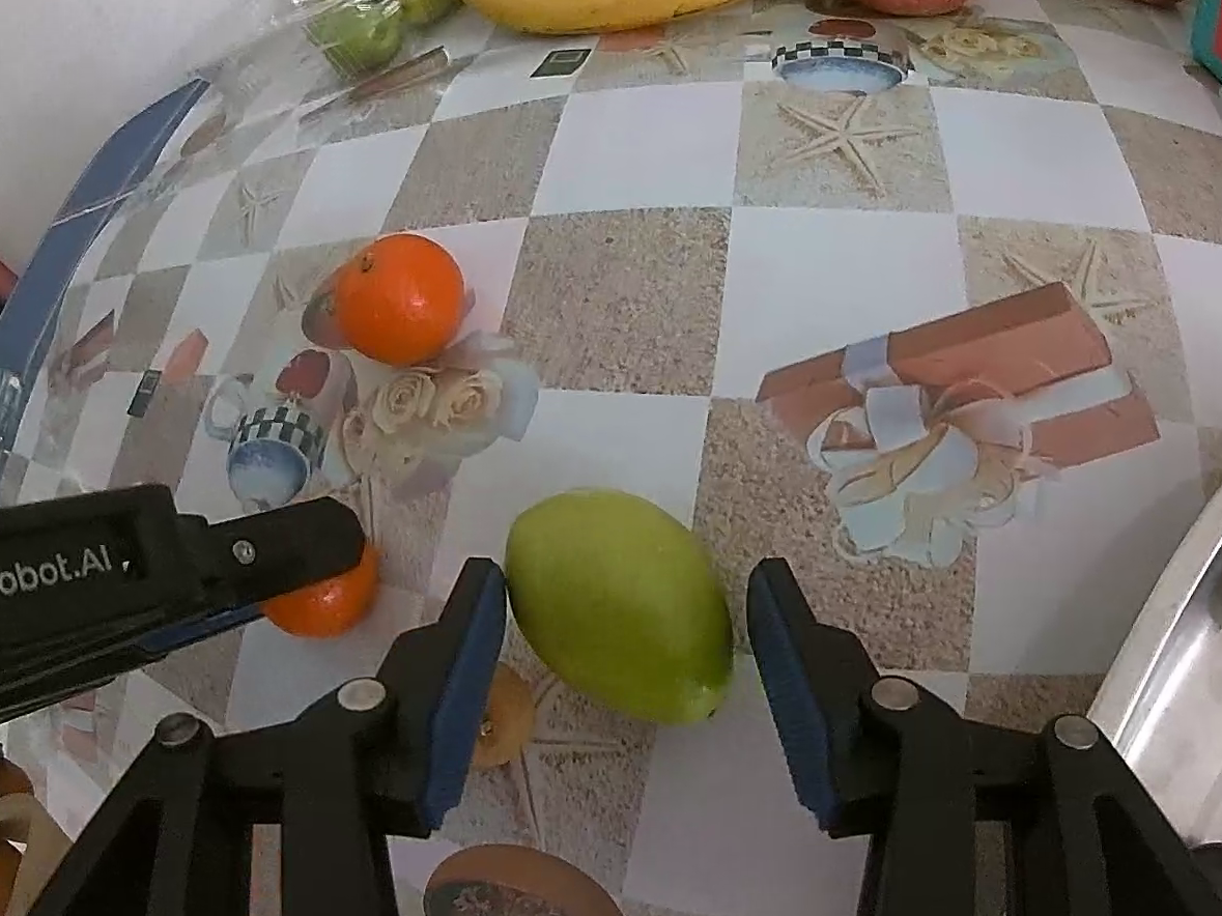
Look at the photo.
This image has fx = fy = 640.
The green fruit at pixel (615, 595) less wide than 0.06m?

Yes.

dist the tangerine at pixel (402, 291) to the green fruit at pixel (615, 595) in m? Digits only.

0.107

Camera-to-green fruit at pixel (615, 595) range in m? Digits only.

0.109

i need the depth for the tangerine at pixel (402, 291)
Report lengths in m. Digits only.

0.169

